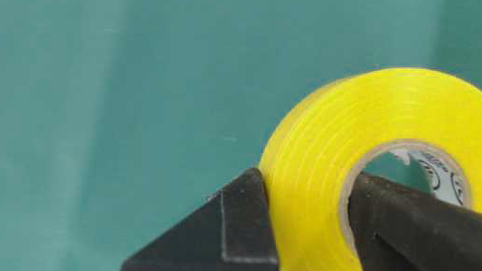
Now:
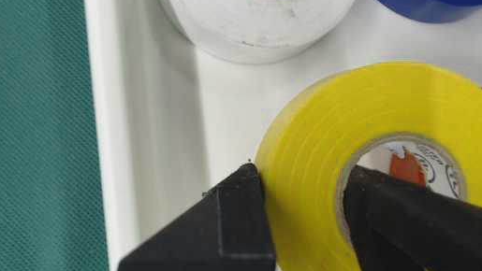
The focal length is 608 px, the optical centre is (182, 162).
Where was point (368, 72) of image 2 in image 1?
moved
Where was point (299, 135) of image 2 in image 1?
moved
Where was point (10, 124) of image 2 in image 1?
hidden
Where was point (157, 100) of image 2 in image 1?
out of view
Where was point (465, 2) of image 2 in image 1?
out of view
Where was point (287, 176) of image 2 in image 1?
moved
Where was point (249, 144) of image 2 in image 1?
out of view
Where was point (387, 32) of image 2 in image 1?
out of view
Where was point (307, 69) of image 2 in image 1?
out of view
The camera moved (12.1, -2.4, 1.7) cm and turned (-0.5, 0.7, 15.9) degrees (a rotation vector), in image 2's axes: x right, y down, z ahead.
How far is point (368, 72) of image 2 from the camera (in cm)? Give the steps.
In image 1: it moved, so can't triangulate
Estimated depth ~ 15.4 cm
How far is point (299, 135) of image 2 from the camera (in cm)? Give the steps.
In image 1: it moved, so can't triangulate
Estimated depth ~ 15.4 cm
